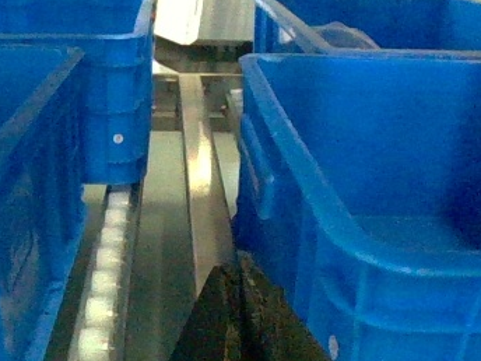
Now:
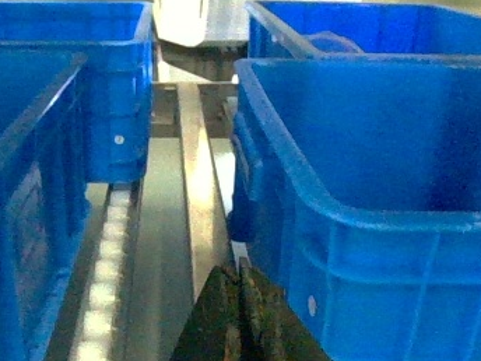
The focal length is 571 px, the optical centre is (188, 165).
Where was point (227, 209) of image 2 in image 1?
[231, 211]
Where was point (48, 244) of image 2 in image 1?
[41, 254]
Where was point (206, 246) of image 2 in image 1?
[210, 257]
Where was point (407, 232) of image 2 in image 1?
[450, 276]
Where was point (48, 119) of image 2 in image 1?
[41, 121]
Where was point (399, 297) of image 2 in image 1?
[436, 345]
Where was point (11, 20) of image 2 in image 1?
[6, 8]
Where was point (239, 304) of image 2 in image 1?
on the gripper
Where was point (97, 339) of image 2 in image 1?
out of view
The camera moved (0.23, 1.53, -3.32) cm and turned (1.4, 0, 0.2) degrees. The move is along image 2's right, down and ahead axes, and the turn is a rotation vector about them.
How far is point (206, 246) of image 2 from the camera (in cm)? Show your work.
In image 1: (210, 257)
Lens distortion: small
Without the rotation = (210, 257) rotated by (-1.4, 0, -0.2) degrees = (210, 271)
Shift in y = 271 - 246 = 25 px
Pixels from centre = 271 - 165 = 106 px
Depth = (focal length * move down - pixels from centre * move ahead) / shift = (571 * 1.53 - 106 * (-3.32)) / 25 = (873.63 - (-351.92)) / 25 = 1225.55 / 25 = 49.0 cm
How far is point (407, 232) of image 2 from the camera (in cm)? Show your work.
In image 1: (450, 276)
Lens distortion: small
Without the rotation = (450, 276) rotated by (-1.4, 0, -0.2) degrees = (452, 290)
Shift in y = 290 - 232 = 58 px
Pixels from centre = 290 - 165 = 125 px
Depth = (focal length * move down - pixels from centre * move ahead) / shift = (571 * 1.53 - 125 * (-3.32)) / 58 = (873.63 - (-415)) / 58 = 1288.63 / 58 = 22.2 cm
